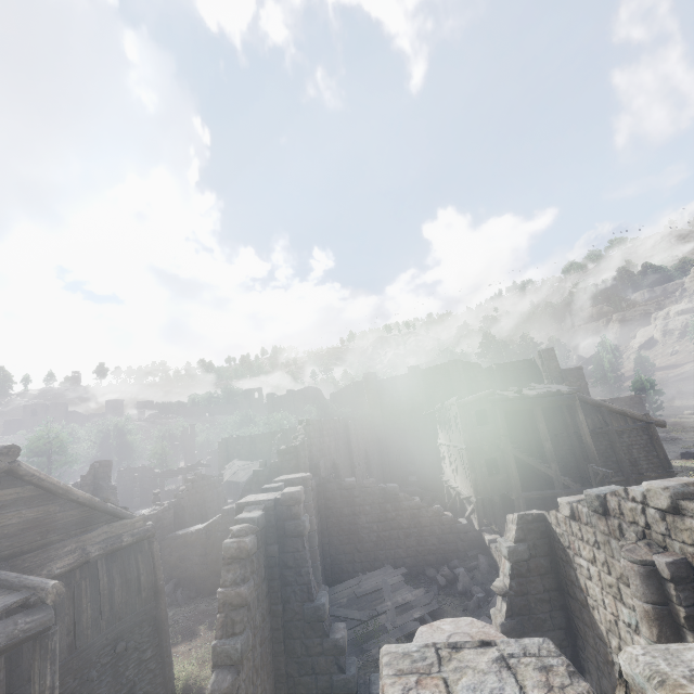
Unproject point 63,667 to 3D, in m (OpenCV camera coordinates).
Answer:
(-7.49, 8.46, 9.16)

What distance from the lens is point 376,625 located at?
14125 mm

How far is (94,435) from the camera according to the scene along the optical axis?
5697cm

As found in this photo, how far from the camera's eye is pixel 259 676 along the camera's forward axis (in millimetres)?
9109

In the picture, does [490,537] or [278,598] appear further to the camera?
[490,537]

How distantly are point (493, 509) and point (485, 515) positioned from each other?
2670 millimetres

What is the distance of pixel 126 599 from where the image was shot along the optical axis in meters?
11.1

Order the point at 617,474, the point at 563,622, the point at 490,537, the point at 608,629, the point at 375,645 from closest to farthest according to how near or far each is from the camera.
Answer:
the point at 608,629 < the point at 563,622 < the point at 375,645 < the point at 490,537 < the point at 617,474

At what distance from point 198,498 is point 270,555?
1662cm

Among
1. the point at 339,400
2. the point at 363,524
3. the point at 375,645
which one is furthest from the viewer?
the point at 339,400

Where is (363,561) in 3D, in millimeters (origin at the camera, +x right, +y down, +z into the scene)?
(929, 11833, 19172)

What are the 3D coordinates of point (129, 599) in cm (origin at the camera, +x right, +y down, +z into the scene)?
(-703, 815, 1122)

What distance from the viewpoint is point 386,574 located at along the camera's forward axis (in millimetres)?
17062

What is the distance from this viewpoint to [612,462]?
21500mm

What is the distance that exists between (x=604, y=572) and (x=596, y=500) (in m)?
1.83

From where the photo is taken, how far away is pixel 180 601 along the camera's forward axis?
18.6 m

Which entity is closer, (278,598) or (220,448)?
(278,598)

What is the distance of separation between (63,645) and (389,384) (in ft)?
104

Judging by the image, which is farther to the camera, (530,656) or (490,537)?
(490,537)

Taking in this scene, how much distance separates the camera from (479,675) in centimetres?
229

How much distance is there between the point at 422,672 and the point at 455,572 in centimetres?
1807

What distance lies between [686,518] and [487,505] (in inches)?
855

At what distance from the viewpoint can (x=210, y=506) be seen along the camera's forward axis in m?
25.7
